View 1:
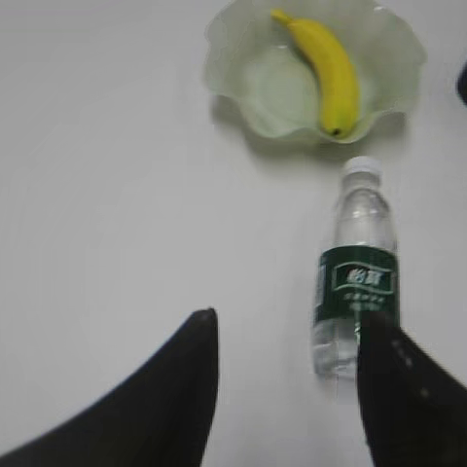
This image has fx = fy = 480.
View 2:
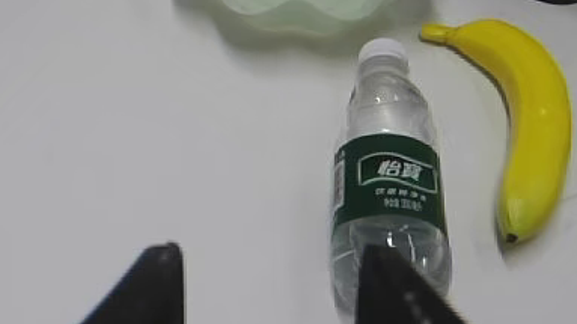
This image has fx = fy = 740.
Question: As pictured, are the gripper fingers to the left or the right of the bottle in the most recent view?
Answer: left

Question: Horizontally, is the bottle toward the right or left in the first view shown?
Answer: right

